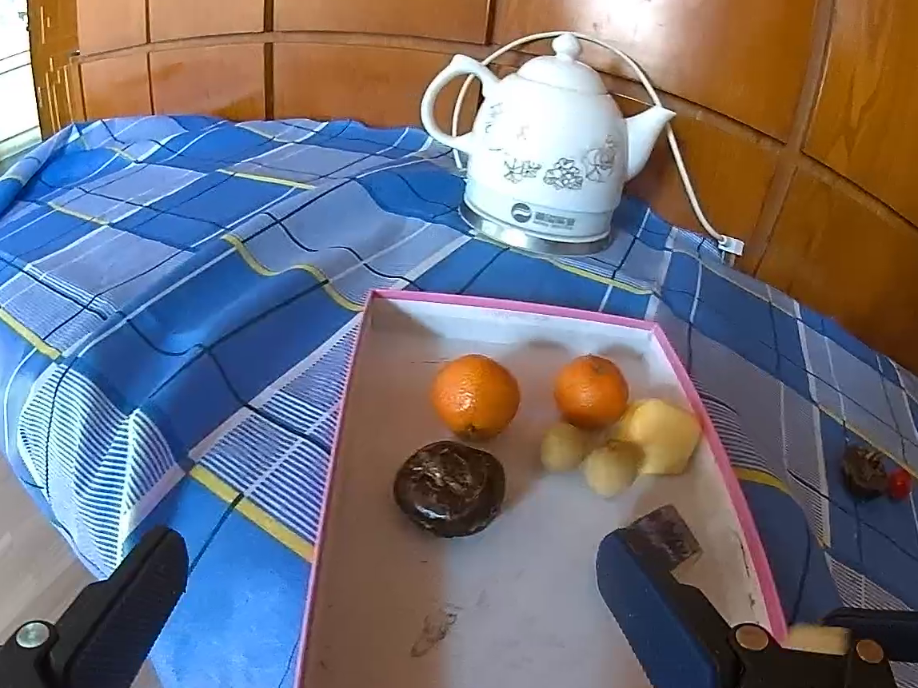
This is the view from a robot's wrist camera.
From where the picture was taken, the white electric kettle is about 14.0 inches away.
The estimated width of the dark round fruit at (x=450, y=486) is 1.8 inches.
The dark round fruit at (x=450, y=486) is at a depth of 7.6 inches.
